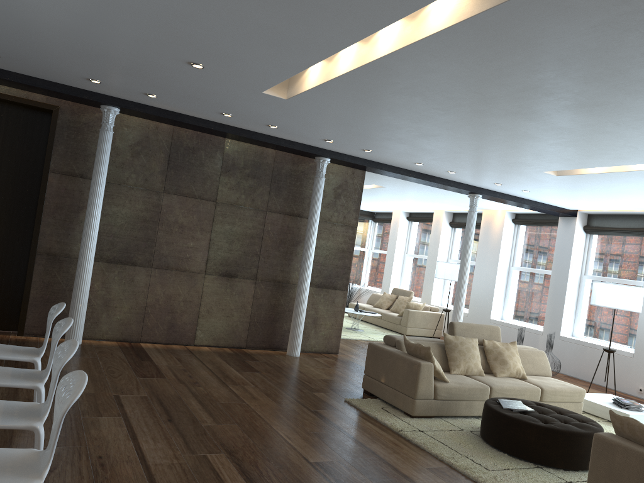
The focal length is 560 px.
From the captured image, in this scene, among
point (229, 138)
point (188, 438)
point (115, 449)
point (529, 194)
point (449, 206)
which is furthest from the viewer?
point (449, 206)

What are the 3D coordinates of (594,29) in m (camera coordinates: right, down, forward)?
(1.53, -1.19, 3.12)

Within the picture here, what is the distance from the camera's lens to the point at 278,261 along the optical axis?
816 cm

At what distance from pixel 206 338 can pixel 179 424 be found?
10.8 feet

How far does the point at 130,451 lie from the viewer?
3.80 meters

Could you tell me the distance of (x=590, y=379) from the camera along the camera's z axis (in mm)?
9655

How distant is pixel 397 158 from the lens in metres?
7.85

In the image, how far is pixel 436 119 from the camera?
548cm

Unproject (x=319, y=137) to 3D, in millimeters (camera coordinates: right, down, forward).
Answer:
(-28, -1341, 7188)

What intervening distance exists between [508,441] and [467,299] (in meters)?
8.41

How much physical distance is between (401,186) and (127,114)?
17.4 ft

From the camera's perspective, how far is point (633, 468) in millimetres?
3566

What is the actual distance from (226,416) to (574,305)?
791cm

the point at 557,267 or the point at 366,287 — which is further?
the point at 366,287

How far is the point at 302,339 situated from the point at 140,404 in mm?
3790

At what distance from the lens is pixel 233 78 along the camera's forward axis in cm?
515

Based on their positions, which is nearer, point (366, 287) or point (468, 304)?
point (468, 304)

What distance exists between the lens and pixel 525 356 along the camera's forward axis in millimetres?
7101

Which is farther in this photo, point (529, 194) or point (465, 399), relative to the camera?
point (529, 194)

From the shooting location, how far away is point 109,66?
5380 millimetres

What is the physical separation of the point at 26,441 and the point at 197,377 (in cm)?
243

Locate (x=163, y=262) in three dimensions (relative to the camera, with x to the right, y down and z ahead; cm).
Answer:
(-211, 28, 741)

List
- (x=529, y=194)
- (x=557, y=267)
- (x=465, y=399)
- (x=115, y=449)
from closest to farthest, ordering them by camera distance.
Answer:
(x=115, y=449) < (x=465, y=399) < (x=529, y=194) < (x=557, y=267)
